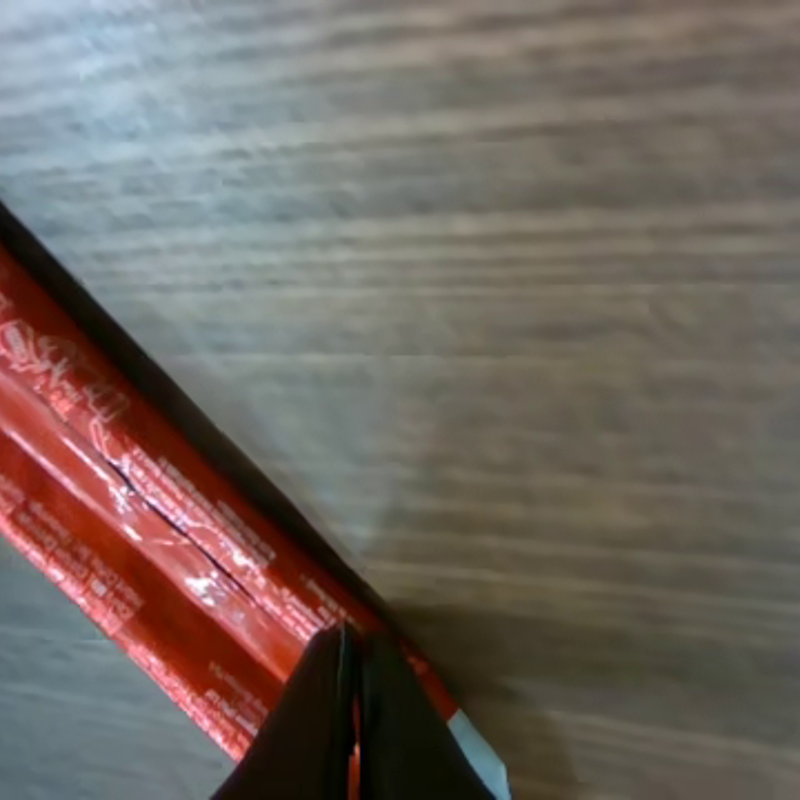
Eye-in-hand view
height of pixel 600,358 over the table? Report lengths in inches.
~0.0 inches.
